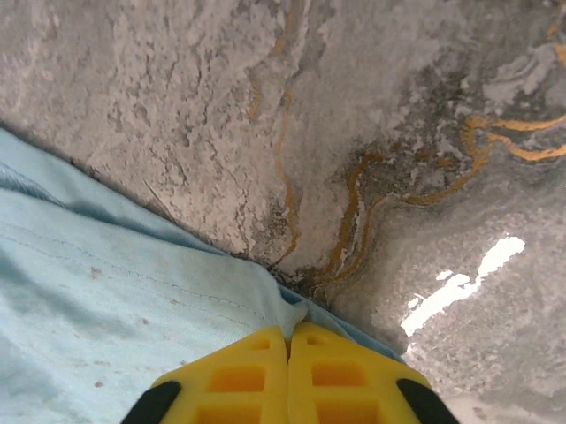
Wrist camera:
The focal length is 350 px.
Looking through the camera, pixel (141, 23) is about 7cm away.
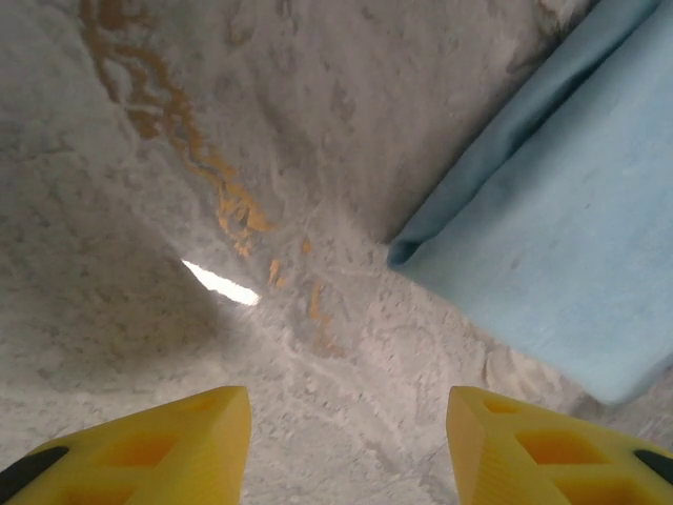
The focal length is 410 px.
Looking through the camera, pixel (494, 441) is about 7cm away.
